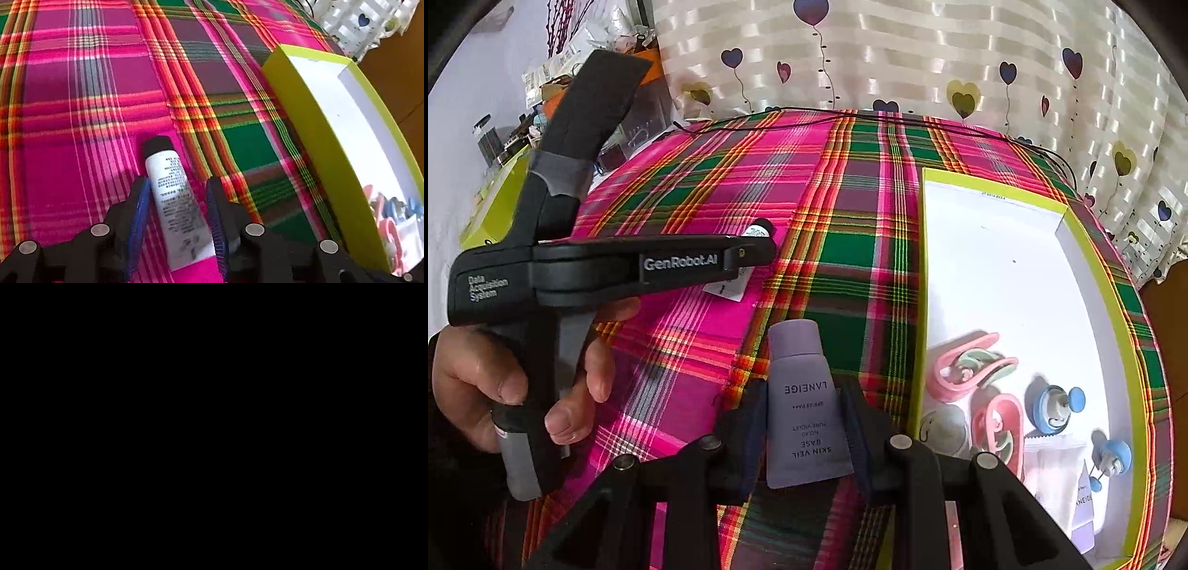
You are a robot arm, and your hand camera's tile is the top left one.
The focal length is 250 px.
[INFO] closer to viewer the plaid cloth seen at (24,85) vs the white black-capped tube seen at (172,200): white black-capped tube
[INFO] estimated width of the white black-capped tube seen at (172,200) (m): 0.02
